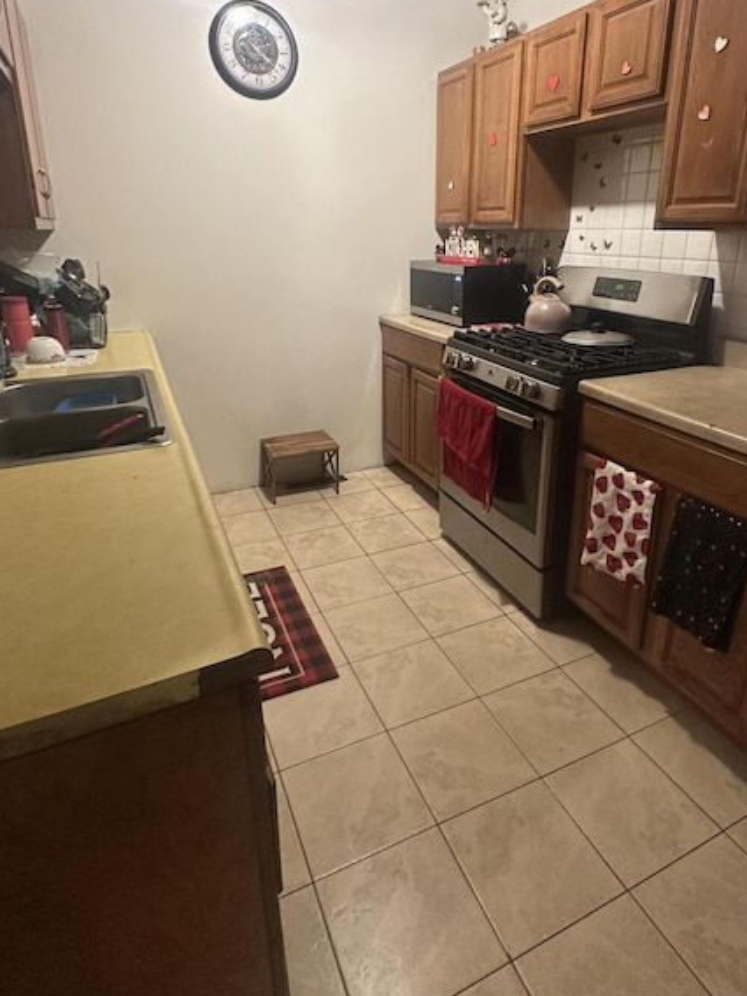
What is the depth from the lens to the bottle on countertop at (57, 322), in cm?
229.5
